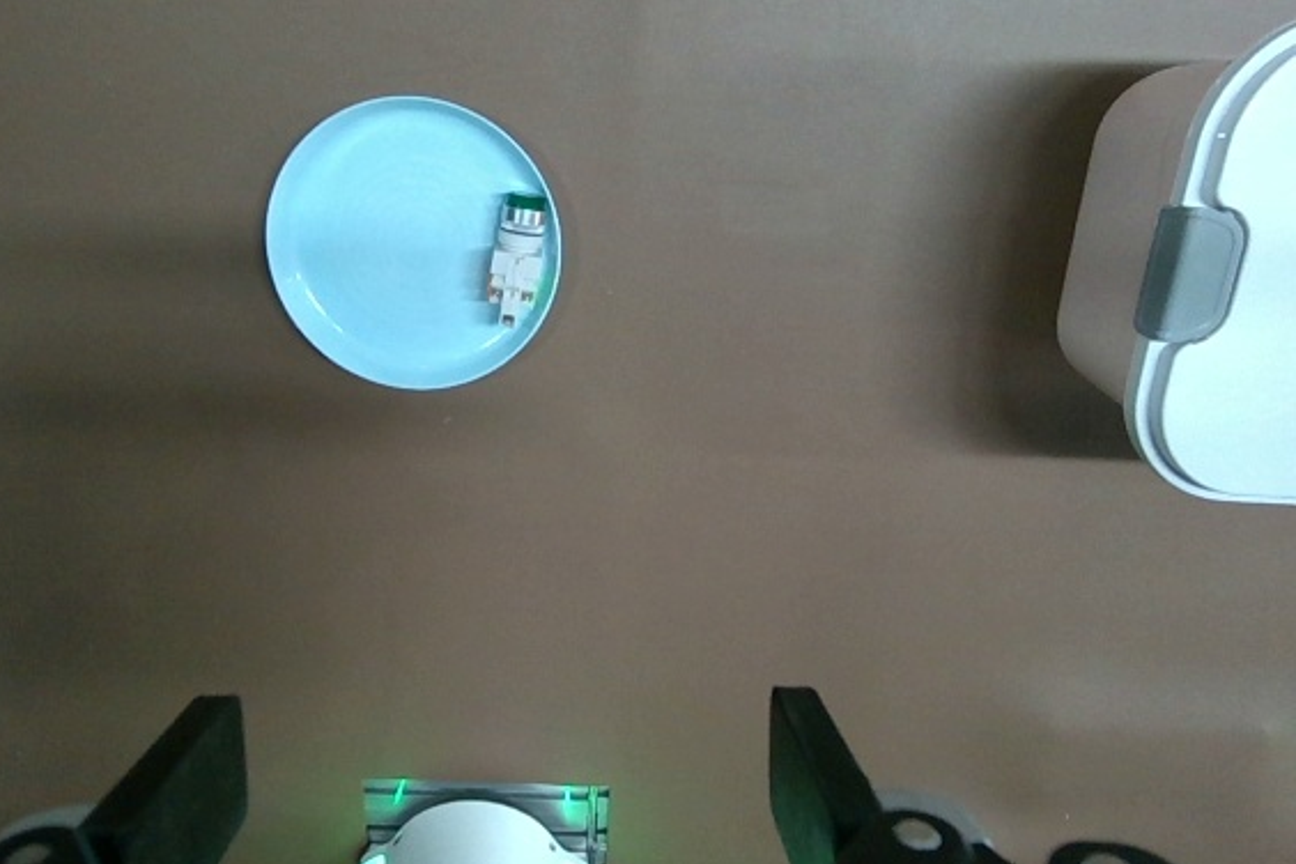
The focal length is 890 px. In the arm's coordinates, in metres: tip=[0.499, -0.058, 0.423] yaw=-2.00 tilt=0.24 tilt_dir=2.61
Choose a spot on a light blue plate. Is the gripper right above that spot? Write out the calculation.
Light blue plate: at (384, 203)
Spot straight below the gripper: (567, 253)
Offset right in the image ≈ -0.115 m
Offset up in the image ≈ 0.034 m
Image right, in the arm's axes = (cos(yaw), sin(yaw)) = (cos(-2.00), sin(-2.00)) = (-0.416, -0.909)
Image up, in the arm's axes = (-sin(yaw), cos(yaw)) = (0.909, -0.416)
Move = offset right × image right + offset up × image up = -0.115 × (-0.416, -0.909) + 0.034 × (0.909, -0.416) = (0.079, 0.090) m
New position = tip + move = (0.499, -0.058) + (0.079, 0.090) = (0.578, 0.032) m
Distance to move = √(0.079² + 0.090²) = 0.120 m
Lined up (within 0.02 m)? 0.120 ≥ 0.02, so no
